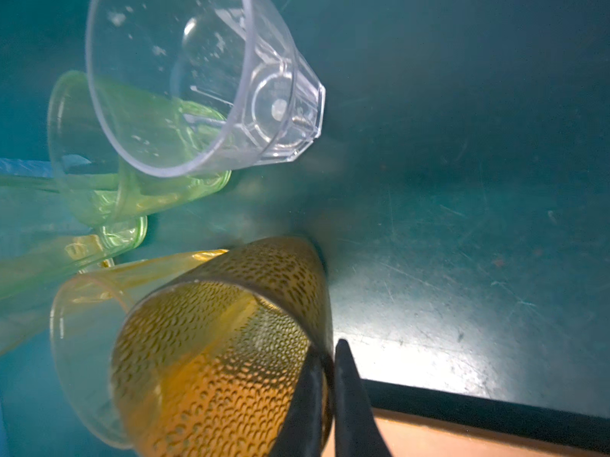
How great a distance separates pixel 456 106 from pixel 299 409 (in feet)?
0.476

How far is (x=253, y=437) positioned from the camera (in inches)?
4.40

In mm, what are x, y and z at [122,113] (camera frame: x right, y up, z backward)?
(-77, 46, -112)

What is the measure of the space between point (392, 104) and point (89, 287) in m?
0.187

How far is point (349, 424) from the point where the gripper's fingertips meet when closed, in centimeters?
3.4

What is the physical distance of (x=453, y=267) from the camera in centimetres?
14.3

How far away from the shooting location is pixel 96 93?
0.108m

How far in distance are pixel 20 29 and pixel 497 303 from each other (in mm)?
505

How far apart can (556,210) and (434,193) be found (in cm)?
5.6

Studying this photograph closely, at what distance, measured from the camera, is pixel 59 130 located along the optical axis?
148 mm

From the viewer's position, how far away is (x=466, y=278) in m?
0.141

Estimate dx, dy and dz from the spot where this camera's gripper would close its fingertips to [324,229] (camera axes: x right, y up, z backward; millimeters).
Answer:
(8, 44, -76)

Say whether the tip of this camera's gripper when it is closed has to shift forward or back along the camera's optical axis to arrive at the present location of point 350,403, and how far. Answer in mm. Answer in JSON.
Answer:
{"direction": "back", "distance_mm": 29}

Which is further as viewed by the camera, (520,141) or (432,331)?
(432,331)

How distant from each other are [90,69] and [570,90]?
0.211 metres

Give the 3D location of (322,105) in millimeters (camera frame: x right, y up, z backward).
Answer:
(12, 73, -157)

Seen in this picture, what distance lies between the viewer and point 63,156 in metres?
0.151

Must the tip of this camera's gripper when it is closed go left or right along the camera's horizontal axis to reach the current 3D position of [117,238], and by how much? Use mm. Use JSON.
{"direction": "left", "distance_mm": 166}

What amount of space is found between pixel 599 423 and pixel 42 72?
0.519 metres

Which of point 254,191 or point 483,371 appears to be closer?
point 483,371

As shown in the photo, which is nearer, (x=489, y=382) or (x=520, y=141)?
(x=520, y=141)

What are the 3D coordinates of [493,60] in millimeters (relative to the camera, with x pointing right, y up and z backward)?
(95, 79, -118)

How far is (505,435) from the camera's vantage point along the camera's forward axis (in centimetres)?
14.1

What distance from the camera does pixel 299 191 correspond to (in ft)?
0.580

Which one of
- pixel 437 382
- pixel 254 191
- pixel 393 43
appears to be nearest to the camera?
pixel 393 43

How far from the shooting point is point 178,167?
96 mm

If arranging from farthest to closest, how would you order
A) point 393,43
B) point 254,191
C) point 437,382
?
1. point 254,191
2. point 437,382
3. point 393,43
